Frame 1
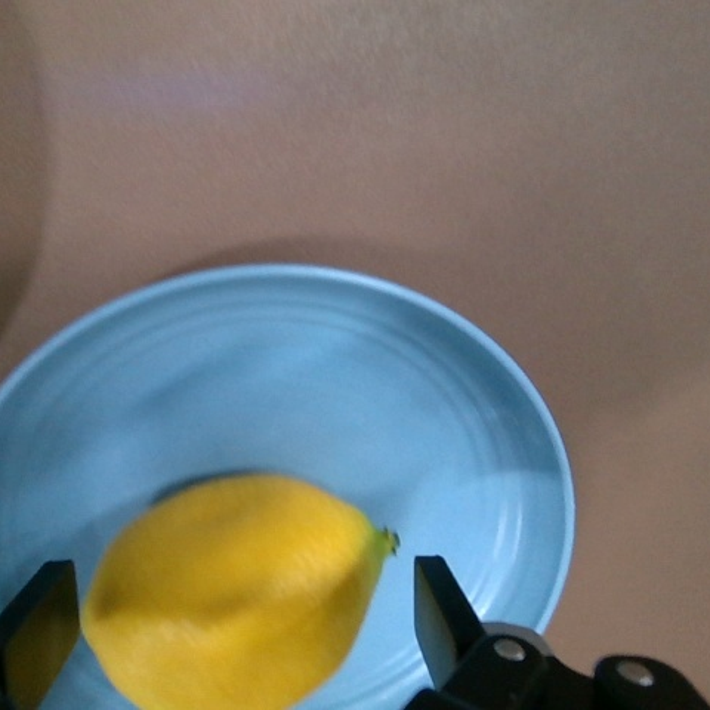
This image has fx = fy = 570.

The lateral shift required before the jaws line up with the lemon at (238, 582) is 0.2 cm left.
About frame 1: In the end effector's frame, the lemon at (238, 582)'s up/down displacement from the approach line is 0.1 cm down.
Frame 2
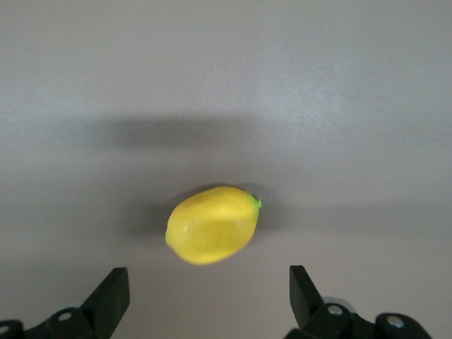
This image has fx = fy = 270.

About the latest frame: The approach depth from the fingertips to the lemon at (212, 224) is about 7.2 cm.
